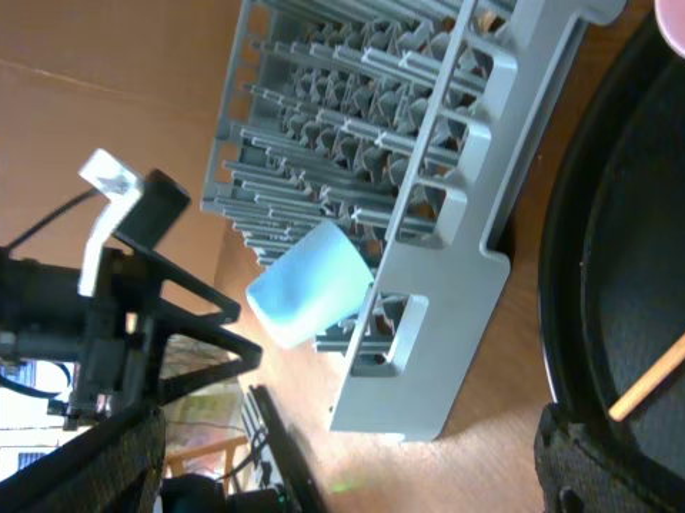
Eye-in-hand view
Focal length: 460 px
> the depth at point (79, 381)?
approx. 24.0 cm
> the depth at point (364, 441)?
approx. 45.2 cm
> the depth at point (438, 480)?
approx. 36.1 cm
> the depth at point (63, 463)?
approx. 6.6 cm
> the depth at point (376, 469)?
approx. 43.2 cm
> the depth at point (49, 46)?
approx. 69.7 cm
